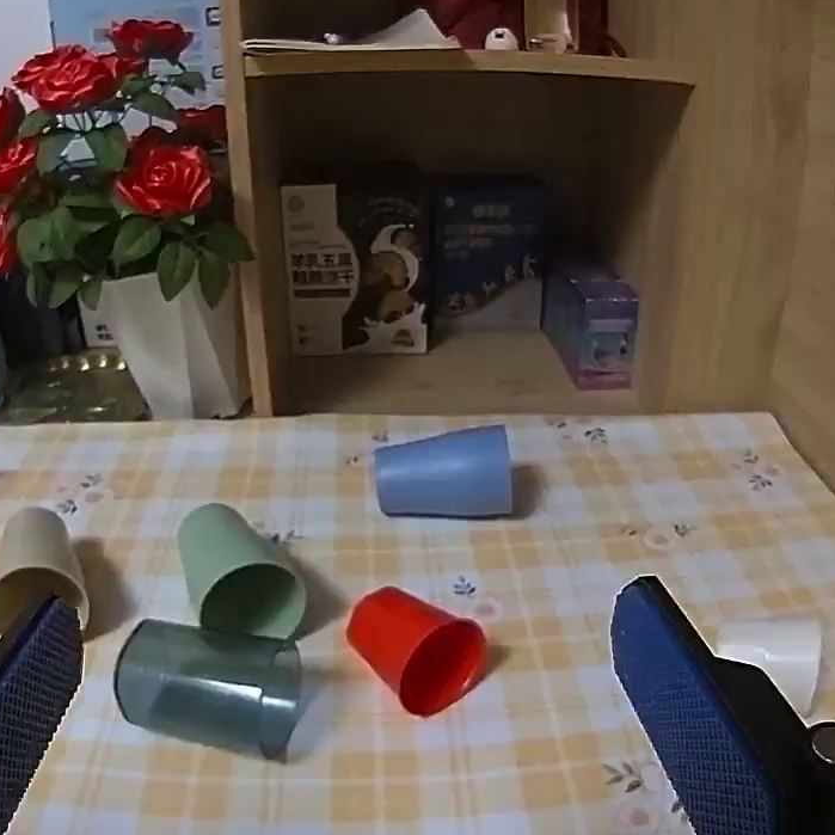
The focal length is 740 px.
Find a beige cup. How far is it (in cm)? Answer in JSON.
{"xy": [37, 559], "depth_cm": 44.7}
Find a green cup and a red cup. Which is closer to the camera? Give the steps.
Green cup: pixel (222, 548), depth ~ 46.0 cm
Red cup: pixel (415, 645), depth ~ 39.3 cm
Comparison: 39.3 < 46.0
Closer: red cup
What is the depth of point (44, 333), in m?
0.954
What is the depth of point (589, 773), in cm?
36.3
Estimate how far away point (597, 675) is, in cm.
43.0
